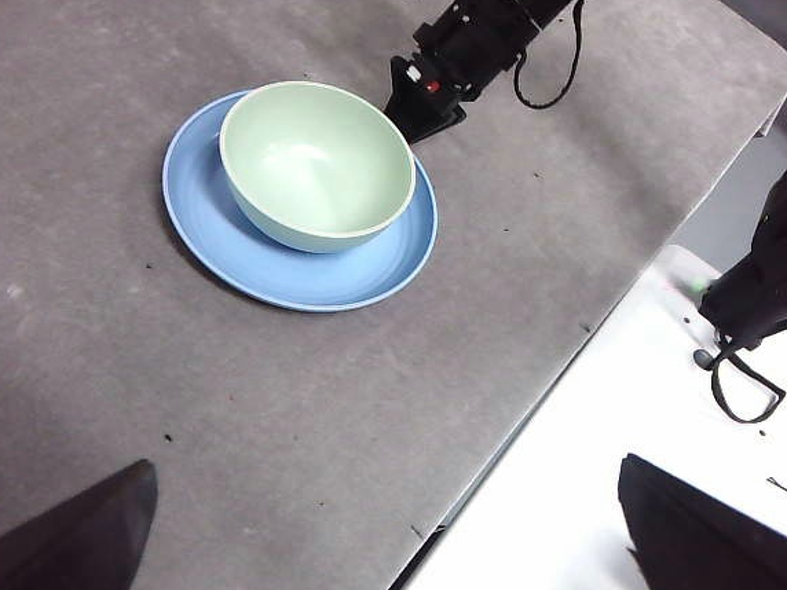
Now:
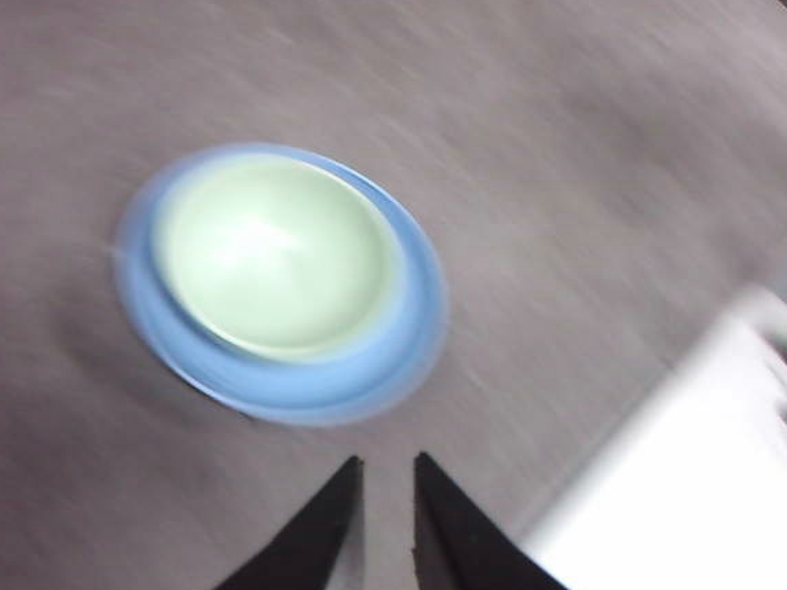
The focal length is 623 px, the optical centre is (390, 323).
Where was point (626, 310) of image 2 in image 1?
[542, 280]
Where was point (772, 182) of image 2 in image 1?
[672, 138]
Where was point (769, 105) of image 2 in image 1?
[664, 63]
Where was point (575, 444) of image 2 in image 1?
[503, 417]
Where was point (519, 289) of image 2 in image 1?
[435, 273]
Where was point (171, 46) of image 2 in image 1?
[54, 69]
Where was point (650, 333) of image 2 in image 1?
[566, 299]
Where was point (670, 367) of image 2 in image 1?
[590, 331]
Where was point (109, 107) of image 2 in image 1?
out of view
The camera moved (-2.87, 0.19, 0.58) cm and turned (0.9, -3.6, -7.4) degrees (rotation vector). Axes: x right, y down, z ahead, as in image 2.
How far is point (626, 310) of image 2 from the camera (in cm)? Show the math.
Same point in image 1: (542, 280)
Lens distortion: small
Without the rotation = (542, 280) rotated by (-0.9, 3.6, 7.4) degrees = (588, 312)
Disparity in x = 588 - 626 = -38 px
Pixels from centre = 588 - 390 = 198 px
Depth = (focal length * move right - pixels from centre * move ahead) / disparity = (623 * (-2.87) - 198 * 0.58) / (-38) = (-1788.01 - 114.84) / (-38) = -1902.85 / (-38) = 50.1 cm
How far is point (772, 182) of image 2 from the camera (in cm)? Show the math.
Same point in image 1: (672, 138)
Lens distortion: small
Without the rotation = (672, 138) rotated by (-0.9, 3.6, 7.4) degrees = (741, 184)
Disparity in x = 741 - 772 = -31 px
Pixels from centre = 741 - 390 = 351 px
Depth = (focal length * move right - pixels from centre * move ahead) / disparity = (623 * (-2.87) - 351 * 0.58) / (-31) = (-1788.01 - 203.58) / (-31) = -1991.59 / (-31) = 64.2 cm
